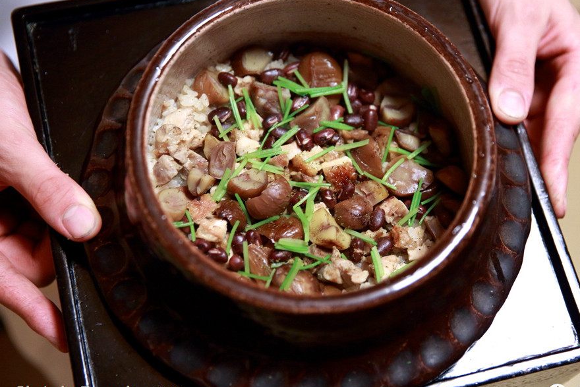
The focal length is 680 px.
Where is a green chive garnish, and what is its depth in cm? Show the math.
Pixel: (346, 86)
Opposite edges: (344, 59), (348, 113)
Size in pixels = √((348 - 344)² + (113 - 59)²) = 54 px
True size ≈ 3.5 cm
Distance from the camera = focal length × true size / size in pixels = 680 × 3.5 / 54 = 44.1 cm
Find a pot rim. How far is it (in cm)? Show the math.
Pixel: (291, 300)
Opposite edges: (128, 153), (494, 169)
Size in pixels = √((494 - 128)² + (169 - 153)²) = 366 px
True size ≈ 19.1 cm
Distance from the camera = focal length × true size / size in pixels = 680 × 19.1 / 366 = 35.5 cm
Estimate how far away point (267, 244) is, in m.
0.400
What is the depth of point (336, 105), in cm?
44.2
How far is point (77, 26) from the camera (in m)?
0.464
